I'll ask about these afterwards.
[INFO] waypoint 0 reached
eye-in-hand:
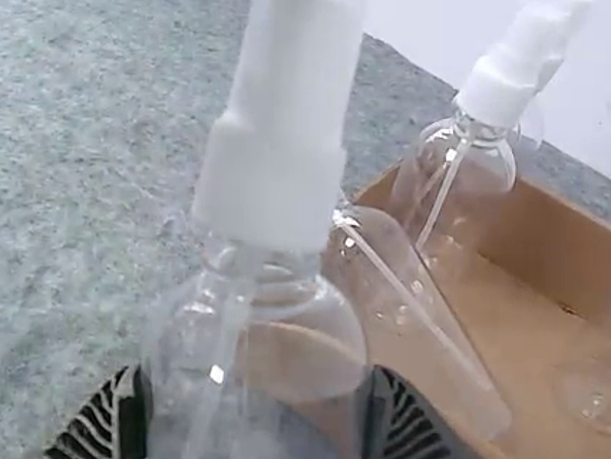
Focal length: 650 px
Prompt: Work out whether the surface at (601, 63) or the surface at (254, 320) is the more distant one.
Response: The surface at (601, 63).

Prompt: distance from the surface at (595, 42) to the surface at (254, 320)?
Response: About 36.7 centimeters.

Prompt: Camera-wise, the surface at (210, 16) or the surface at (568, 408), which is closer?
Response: The surface at (568, 408).

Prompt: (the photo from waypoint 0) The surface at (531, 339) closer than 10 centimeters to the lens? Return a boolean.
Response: False

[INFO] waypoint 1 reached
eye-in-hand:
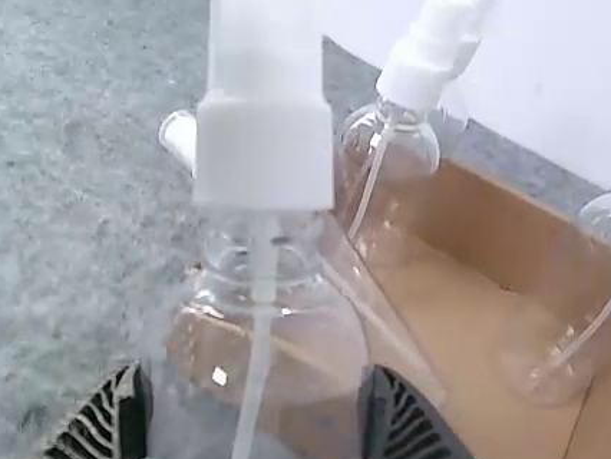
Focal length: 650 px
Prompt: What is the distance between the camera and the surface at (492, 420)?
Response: About 26.1 centimeters.

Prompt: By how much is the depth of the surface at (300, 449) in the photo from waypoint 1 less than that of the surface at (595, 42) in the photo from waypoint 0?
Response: 28.5 centimeters.

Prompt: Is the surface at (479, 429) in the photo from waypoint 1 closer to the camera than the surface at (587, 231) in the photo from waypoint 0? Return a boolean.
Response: True

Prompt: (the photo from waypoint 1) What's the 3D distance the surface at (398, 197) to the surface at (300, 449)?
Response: About 16.7 centimeters.

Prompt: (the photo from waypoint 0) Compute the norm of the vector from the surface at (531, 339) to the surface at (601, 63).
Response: About 20.1 centimeters.

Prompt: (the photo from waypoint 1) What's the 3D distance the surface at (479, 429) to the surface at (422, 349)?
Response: About 3.9 centimeters.

